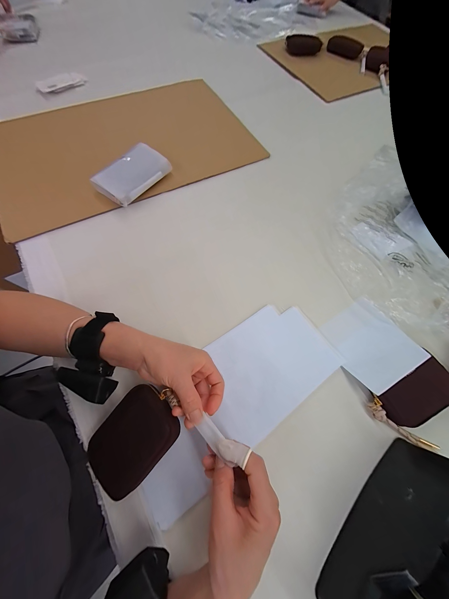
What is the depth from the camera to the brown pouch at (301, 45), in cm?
68.7
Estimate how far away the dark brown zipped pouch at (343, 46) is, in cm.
69.0
